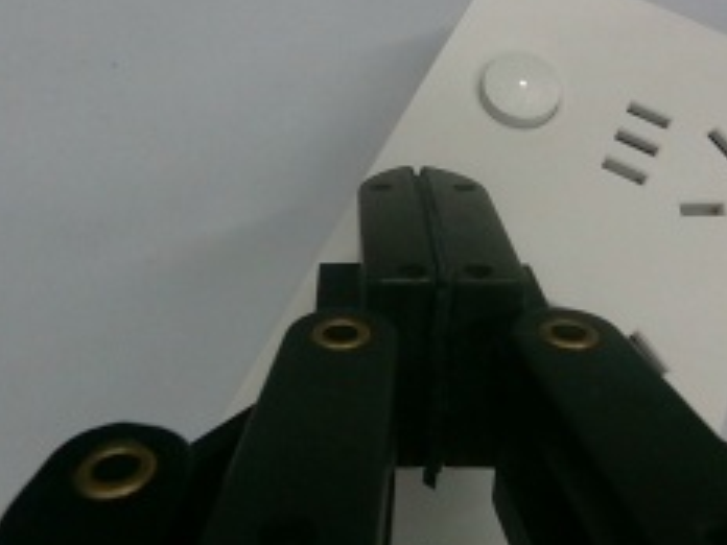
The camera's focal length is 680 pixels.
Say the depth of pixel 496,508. Roughly 0.084 m.
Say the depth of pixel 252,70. Roughly 0.162 m.
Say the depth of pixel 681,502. Roughly 0.054 m.
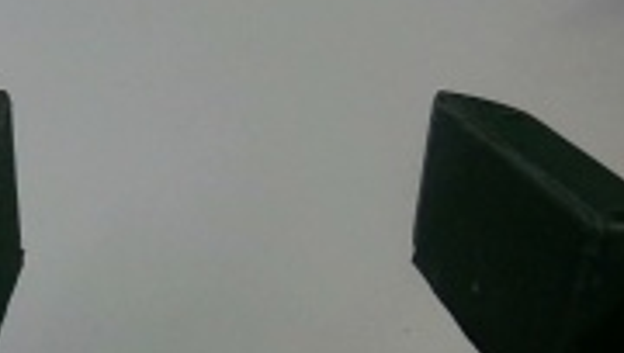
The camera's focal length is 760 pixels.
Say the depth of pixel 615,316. Roughly 0.085 m.
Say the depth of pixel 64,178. Roughly 0.285 m.
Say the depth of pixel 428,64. Roughly 0.377 m.
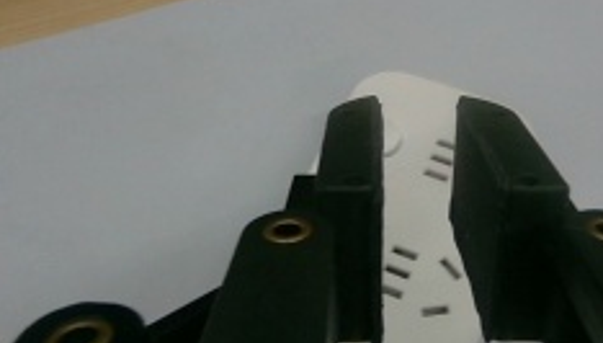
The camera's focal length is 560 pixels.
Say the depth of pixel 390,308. Roughly 0.160 m.
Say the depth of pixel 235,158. Roughly 0.230 m.
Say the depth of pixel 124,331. Roughly 0.066 m.
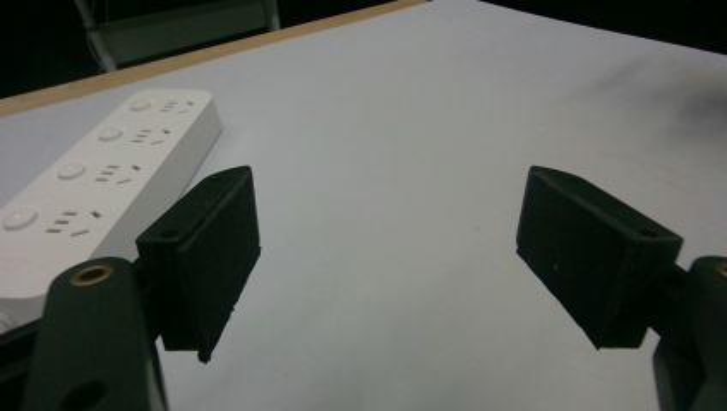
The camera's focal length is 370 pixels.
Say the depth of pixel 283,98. Roughly 0.369 m.
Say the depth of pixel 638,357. Roughly 0.171 m.
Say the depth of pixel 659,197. Roughly 0.256 m.
